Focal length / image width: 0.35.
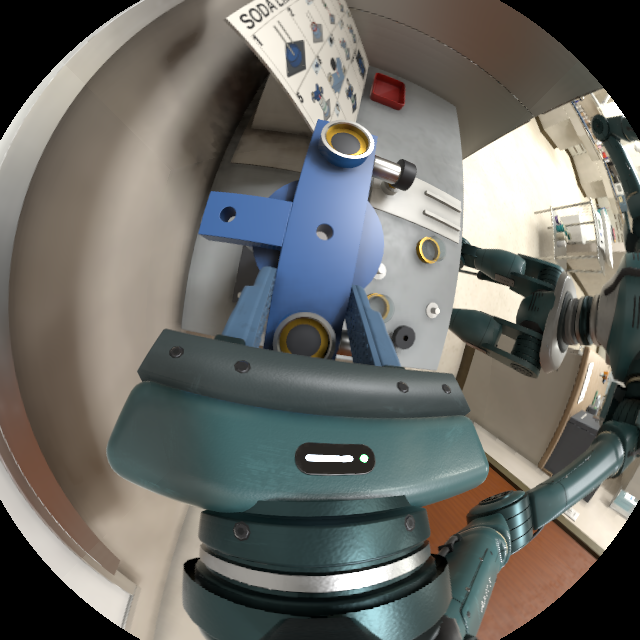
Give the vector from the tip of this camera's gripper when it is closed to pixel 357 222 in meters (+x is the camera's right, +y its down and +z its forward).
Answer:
(0.032, -0.045, -0.012)

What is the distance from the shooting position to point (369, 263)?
16.1 centimetres

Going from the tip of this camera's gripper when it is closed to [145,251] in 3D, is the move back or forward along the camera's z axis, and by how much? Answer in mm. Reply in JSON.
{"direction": "forward", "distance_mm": 35}

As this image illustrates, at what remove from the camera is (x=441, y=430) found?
0.179 feet

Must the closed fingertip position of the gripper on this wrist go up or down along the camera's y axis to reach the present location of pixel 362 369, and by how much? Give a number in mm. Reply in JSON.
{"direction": "down", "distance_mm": 38}

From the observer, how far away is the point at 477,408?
3.591 ft

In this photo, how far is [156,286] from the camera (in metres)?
0.23

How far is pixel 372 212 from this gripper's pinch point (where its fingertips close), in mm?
78

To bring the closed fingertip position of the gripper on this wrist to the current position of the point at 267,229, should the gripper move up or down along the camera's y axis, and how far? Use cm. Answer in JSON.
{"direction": "up", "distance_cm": 3.6}

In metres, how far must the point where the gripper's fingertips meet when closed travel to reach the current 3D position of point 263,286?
0.04

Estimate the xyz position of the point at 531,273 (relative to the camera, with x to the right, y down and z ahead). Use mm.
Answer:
(734, -161, 504)

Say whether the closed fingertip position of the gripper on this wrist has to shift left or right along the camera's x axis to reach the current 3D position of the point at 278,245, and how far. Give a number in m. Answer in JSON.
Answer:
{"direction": "left", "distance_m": 0.020}

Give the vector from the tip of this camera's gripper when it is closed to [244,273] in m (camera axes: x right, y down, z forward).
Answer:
(-0.106, -0.047, 0.158)

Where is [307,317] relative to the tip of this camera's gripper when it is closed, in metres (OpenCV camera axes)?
(-0.001, 0.020, -0.021)

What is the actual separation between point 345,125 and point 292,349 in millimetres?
165

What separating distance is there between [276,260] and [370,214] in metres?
0.08

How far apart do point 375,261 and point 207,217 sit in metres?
0.13

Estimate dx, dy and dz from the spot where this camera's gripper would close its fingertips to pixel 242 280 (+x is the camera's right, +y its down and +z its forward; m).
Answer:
(-0.109, -0.037, 0.159)

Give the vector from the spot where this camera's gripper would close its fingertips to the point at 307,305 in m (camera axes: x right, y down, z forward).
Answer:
(-0.002, 0.013, -0.009)

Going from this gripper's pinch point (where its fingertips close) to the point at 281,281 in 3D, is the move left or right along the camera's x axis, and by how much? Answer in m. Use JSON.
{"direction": "left", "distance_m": 0.018}
